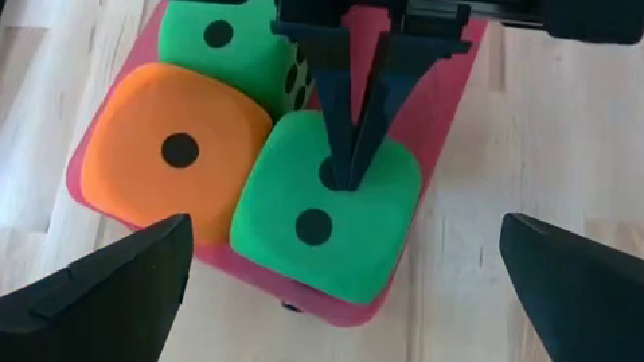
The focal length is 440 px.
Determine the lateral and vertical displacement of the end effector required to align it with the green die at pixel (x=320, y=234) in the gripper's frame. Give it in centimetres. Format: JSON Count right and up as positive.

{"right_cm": -0.6, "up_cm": -4.5}

